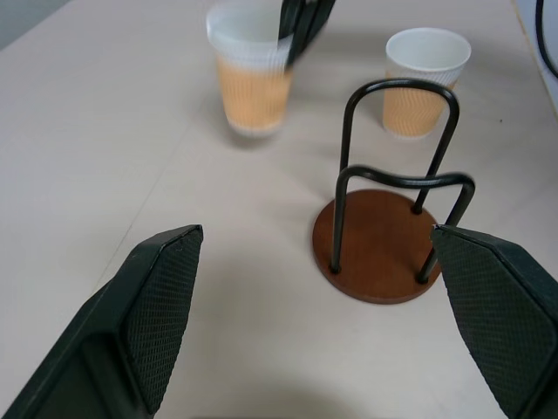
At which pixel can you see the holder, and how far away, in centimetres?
(378,253), 27.1 centimeters
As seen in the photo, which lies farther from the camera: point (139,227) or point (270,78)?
Point (139,227).
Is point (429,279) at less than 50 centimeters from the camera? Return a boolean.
True
